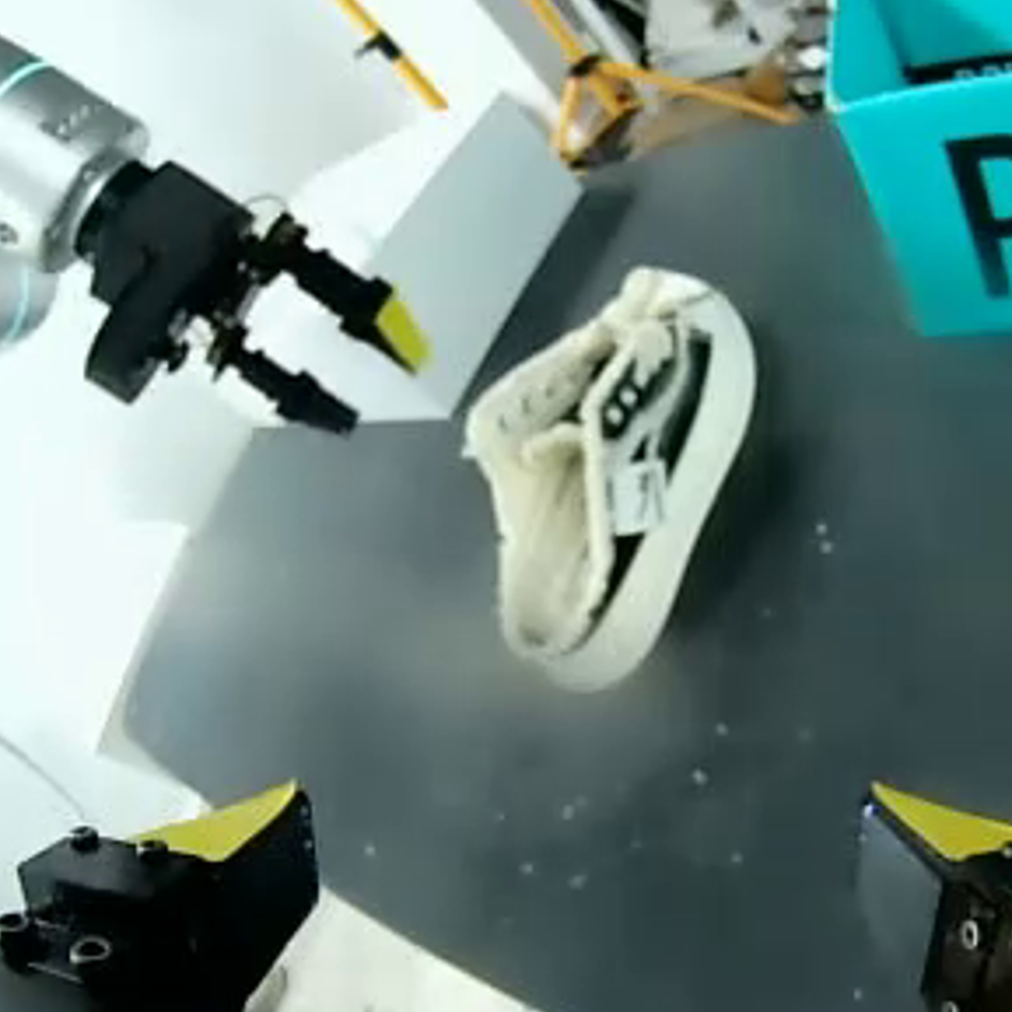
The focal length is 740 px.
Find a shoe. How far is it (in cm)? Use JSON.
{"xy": [607, 463], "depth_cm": 35.9}
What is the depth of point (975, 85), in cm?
23.4
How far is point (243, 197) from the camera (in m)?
1.590
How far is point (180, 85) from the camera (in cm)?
137.9
